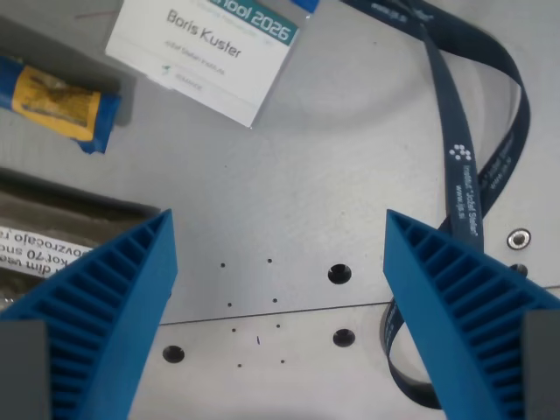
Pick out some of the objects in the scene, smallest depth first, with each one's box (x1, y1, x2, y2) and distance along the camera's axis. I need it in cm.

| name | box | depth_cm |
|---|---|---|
| blue and yellow tube | [0, 56, 121, 153] | 32.3 |
| white name badge | [106, 0, 298, 127] | 33.7 |
| dark blue lanyard | [342, 0, 530, 409] | 36.9 |
| metal washer | [507, 228, 531, 250] | 39.6 |

